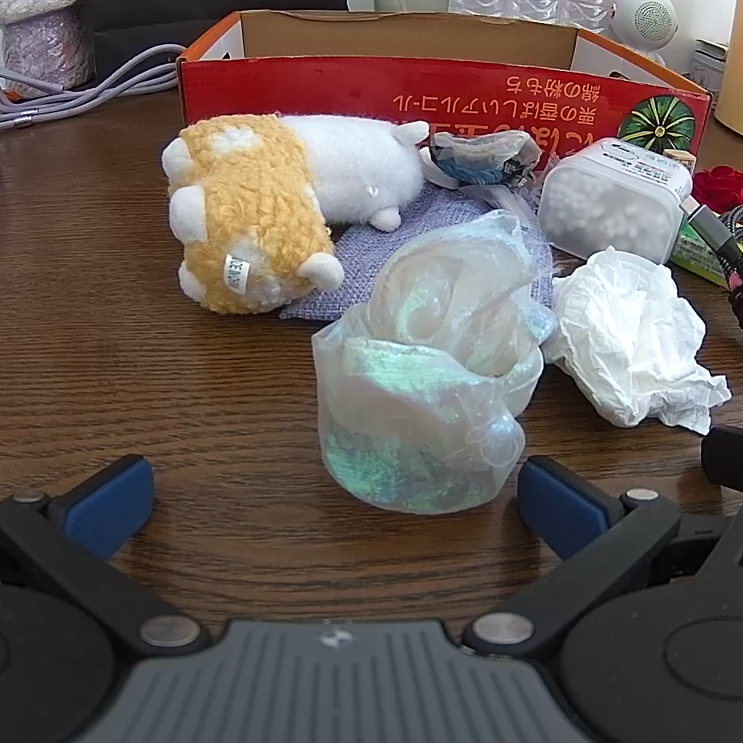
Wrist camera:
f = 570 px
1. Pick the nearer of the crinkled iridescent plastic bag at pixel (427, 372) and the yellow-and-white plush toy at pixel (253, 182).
the crinkled iridescent plastic bag
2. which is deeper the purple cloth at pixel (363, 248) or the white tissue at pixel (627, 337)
the purple cloth
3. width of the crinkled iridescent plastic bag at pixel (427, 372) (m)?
about 0.059 meters
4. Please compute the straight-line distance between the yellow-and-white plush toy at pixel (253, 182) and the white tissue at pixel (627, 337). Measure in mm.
about 136 millimeters
